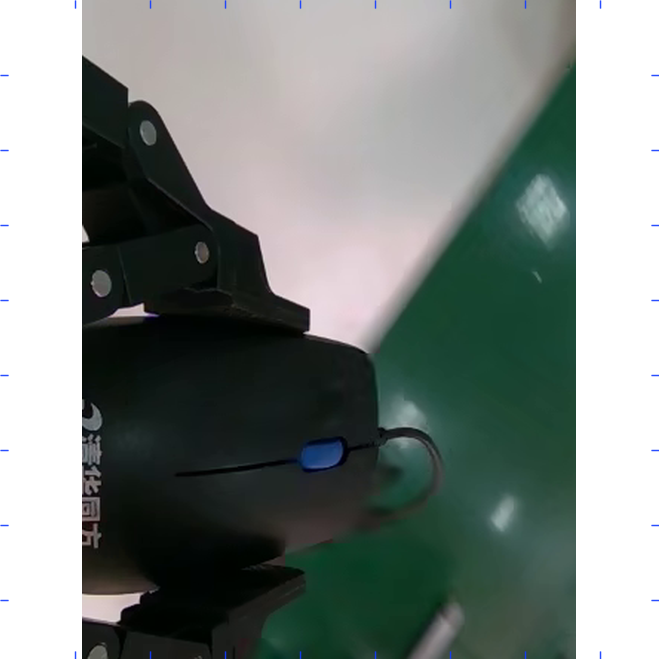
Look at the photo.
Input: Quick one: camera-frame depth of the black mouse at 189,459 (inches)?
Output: About 4.8 in from the camera.
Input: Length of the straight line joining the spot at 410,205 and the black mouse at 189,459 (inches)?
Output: Approximately 9.6 in.
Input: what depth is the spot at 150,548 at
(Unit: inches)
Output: Approximately 4.8 in.
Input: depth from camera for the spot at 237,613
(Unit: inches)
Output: I'd estimate 4.7 in.
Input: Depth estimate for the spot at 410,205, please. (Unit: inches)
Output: Its depth is about 13.4 in.
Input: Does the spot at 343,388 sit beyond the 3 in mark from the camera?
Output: Yes.
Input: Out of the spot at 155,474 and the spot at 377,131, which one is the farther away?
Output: It's the spot at 377,131.
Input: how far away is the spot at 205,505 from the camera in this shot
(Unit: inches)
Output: 4.9 in, roughly.
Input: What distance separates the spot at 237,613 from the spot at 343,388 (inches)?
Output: They're about 2.2 in apart.
